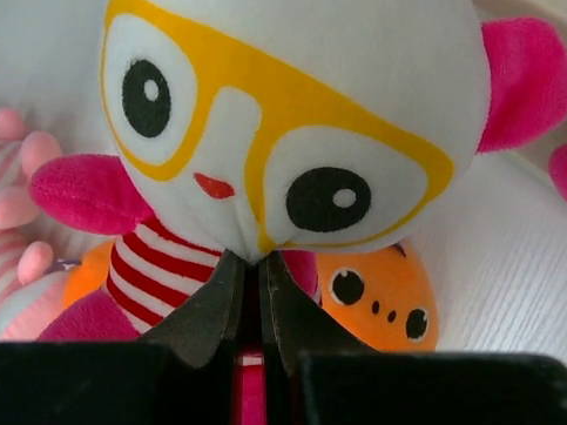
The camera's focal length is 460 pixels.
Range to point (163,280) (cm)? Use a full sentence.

Along the camera's viewing axis, point (163,280) is 15.8 centimetres out.

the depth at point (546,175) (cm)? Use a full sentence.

The distance from the camera to point (546,175) is 32.6 centimetres.

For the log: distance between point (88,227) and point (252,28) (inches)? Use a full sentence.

The distance of point (88,227) from point (252,28) is about 3.7 inches.

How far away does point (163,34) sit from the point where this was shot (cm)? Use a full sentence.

Point (163,34) lies at roughly 10.7 centimetres from the camera.

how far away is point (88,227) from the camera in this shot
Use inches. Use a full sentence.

From the lens, point (88,227) is about 6.0 inches away.

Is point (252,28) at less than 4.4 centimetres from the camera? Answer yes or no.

No

